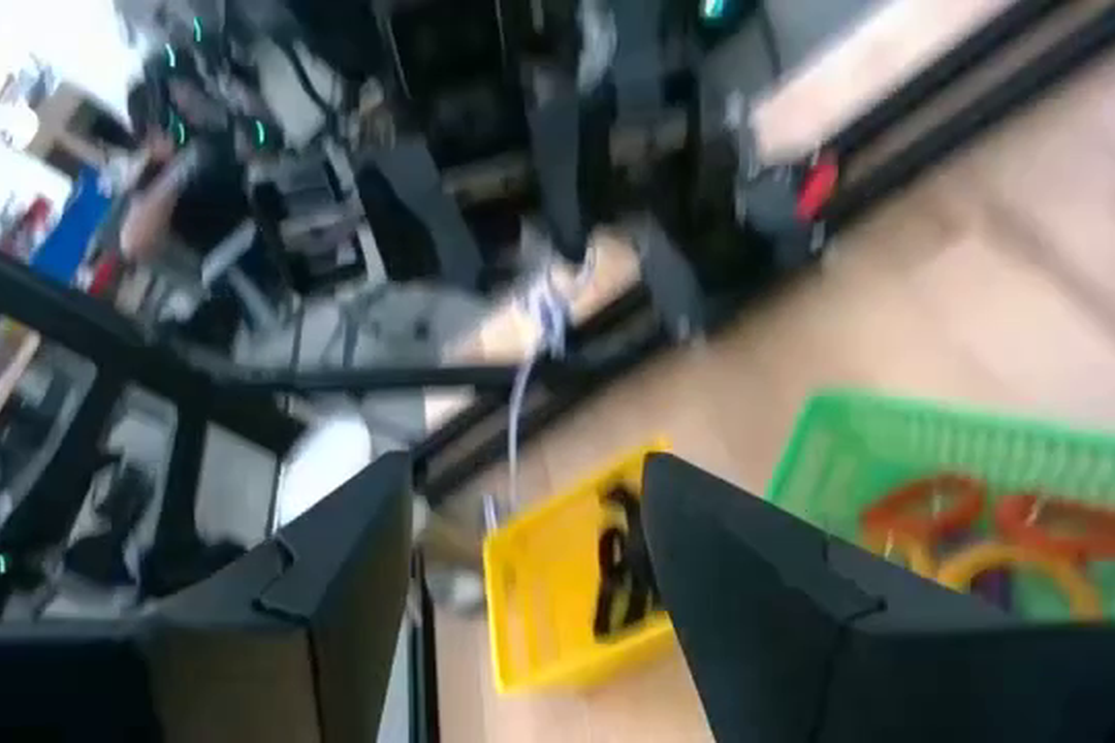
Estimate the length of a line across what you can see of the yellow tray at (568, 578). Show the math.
Real size ~ 12.1 cm
Opposite edges: (574, 487), (587, 686)
Apparent size = sqrt((587 - 574)**2 + (686 - 487)**2) = 199 px
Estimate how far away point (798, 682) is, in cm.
6.5
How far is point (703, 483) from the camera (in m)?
0.089
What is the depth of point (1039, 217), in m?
0.369
